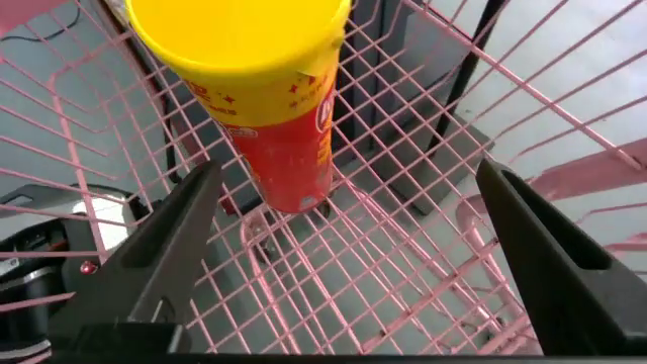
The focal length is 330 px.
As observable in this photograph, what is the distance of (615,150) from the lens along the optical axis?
0.239m
